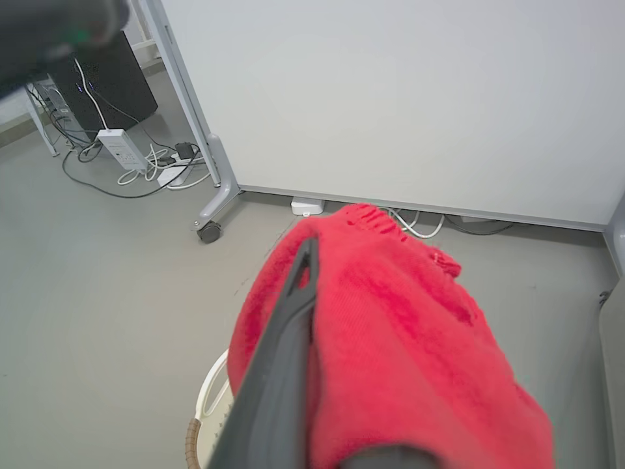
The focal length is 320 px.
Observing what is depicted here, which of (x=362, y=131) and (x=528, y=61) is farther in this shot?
(x=362, y=131)

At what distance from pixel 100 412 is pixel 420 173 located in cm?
80.5

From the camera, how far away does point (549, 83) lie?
0.500 meters

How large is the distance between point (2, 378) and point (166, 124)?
4.804ft

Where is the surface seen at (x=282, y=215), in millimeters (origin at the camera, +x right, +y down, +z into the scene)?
(-90, -55, 959)

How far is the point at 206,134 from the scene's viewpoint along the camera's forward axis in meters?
0.917

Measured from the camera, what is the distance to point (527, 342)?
21.68 inches

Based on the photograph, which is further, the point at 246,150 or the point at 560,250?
the point at 246,150

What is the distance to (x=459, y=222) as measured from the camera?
804 millimetres

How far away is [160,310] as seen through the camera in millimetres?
764

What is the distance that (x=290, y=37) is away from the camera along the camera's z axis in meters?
0.632

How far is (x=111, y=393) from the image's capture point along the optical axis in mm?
624

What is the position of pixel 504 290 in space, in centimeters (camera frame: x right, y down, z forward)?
(39.6, 11.6, 64.0)

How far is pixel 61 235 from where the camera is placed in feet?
3.590

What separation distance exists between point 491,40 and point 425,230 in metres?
0.435

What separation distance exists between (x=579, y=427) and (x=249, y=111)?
0.886 meters

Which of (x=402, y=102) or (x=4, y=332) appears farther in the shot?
(x=4, y=332)
